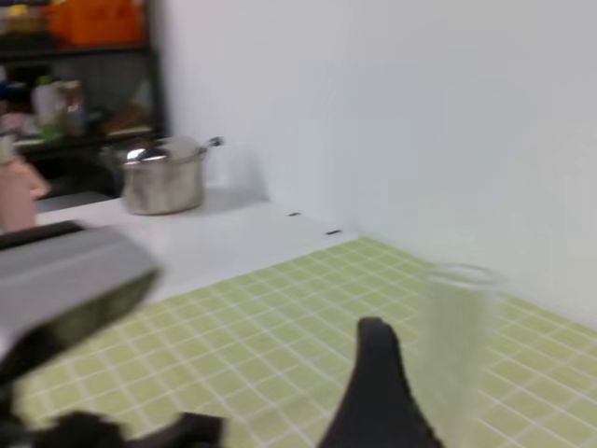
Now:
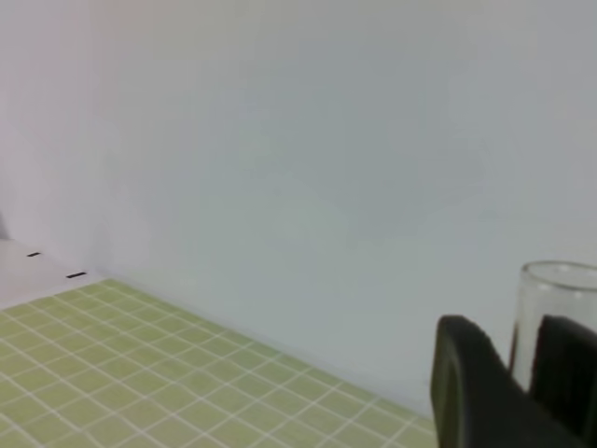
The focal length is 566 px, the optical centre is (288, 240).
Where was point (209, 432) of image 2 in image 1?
[489, 369]
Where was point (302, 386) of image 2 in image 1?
[568, 339]
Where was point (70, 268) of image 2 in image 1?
[327, 225]
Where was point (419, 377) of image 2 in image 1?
out of view
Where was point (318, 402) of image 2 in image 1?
[587, 353]
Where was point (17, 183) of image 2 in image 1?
[280, 154]
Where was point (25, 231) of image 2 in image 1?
[286, 194]
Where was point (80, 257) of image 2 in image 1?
[336, 217]
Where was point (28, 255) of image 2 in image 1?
[288, 215]
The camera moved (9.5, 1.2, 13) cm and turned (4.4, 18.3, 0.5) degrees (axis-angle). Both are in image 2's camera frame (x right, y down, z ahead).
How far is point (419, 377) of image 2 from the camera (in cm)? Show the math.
In image 1: out of view, so can't triangulate
Depth by eye ≈ 61.8 cm
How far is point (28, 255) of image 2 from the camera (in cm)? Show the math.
In image 1: (288, 215)
Lens distortion: small
Without the rotation = (288, 215) rotated by (-4.4, -18.3, -0.5) degrees = (101, 260)
Parallax in x = 101 - 28 = 73 px
Pixels from centre = 101 - 288 = -187 px
Depth = (focal length * move right - pixels from centre * move ahead) / parallax = (566 * 9.5 - (-187) * 13) / 73 = (5377 - (-2431)) / 73 = 7808 / 73 = 107.0 cm
